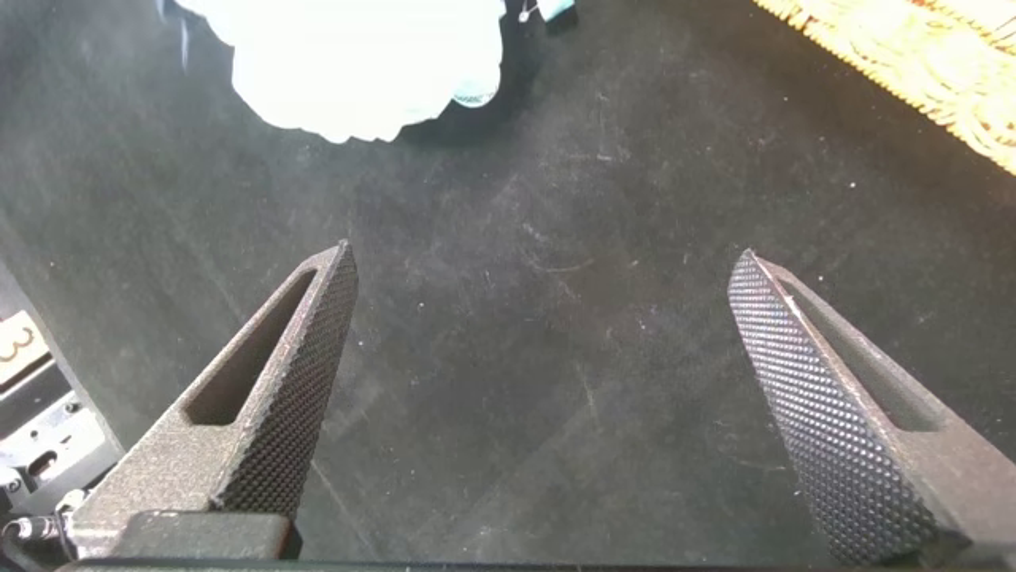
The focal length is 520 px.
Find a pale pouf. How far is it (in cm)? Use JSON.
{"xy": [367, 64], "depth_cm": 22.1}
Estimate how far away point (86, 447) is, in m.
0.429
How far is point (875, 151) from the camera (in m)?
0.210
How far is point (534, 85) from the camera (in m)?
0.262
